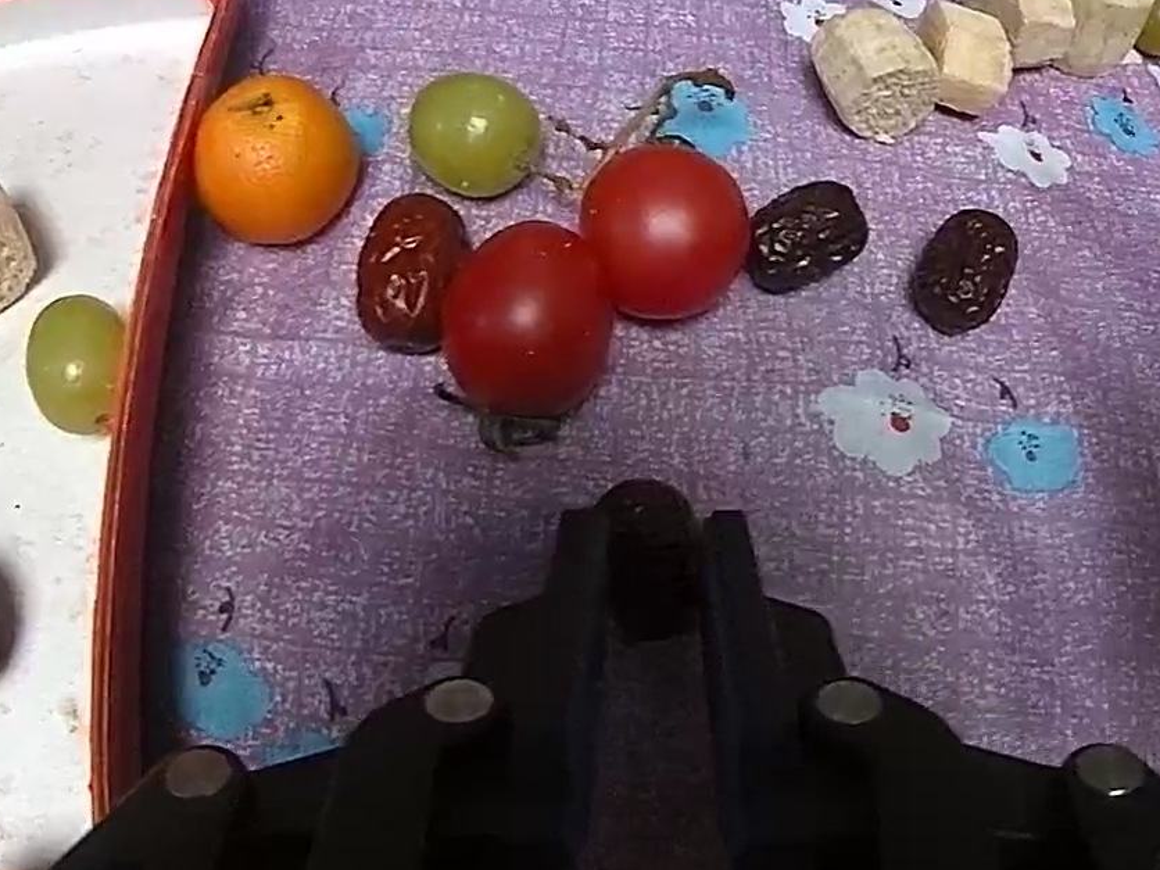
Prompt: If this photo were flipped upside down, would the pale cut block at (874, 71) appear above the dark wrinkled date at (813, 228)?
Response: no

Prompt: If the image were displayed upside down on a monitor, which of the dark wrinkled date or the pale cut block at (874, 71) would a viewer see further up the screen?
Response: the dark wrinkled date

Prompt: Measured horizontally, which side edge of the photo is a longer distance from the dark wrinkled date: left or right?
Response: left

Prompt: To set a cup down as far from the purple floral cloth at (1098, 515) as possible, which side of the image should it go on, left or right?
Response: left

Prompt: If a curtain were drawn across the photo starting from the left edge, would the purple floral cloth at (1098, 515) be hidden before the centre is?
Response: no

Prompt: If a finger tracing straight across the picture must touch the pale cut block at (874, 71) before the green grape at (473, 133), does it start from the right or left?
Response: right

